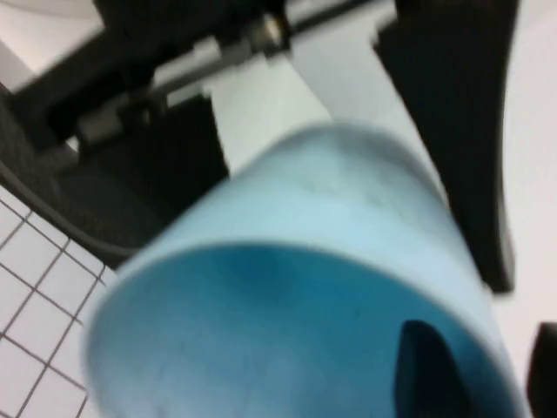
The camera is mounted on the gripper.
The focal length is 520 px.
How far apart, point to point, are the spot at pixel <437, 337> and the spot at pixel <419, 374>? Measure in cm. 1.7
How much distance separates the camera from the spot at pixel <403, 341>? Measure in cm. 10.3
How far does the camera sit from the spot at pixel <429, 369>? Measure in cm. 8.9
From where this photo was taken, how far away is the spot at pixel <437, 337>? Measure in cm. 10.3
